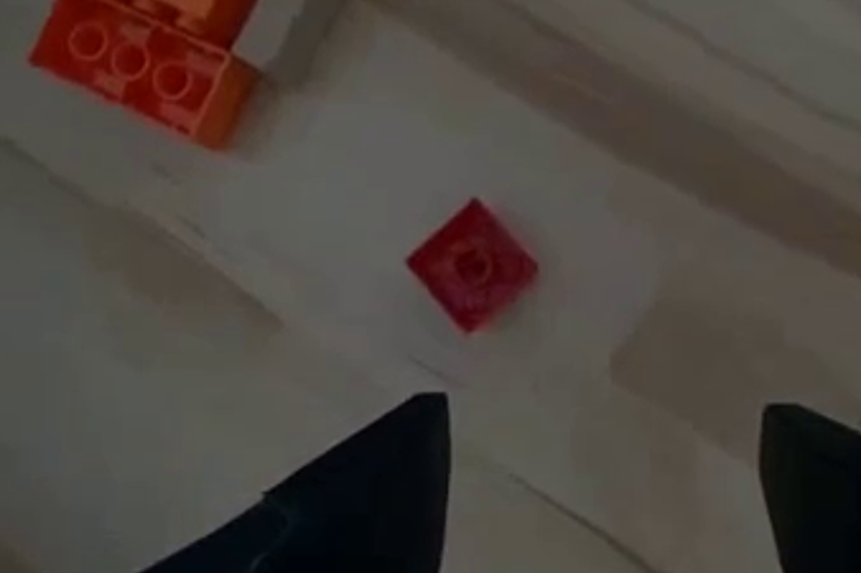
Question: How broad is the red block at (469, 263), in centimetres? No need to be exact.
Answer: About 3 cm

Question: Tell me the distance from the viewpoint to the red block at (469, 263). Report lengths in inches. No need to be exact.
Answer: About 11 in

